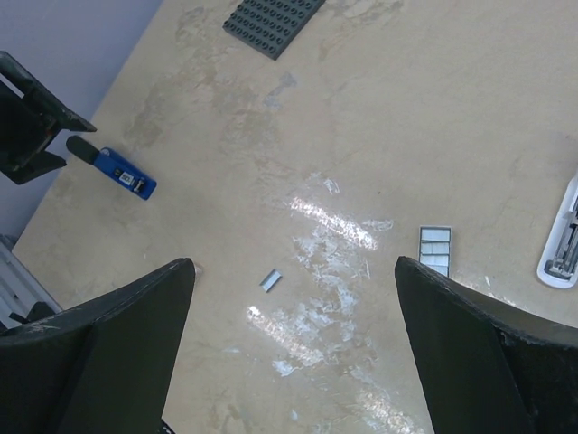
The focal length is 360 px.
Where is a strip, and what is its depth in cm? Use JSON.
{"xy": [272, 280], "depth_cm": 41.7}
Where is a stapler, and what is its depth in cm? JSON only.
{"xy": [122, 172], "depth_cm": 50.9}
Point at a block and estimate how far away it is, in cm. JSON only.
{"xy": [434, 250], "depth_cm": 35.1}
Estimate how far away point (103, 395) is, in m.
0.081
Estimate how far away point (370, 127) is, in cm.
42.3
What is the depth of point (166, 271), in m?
0.122
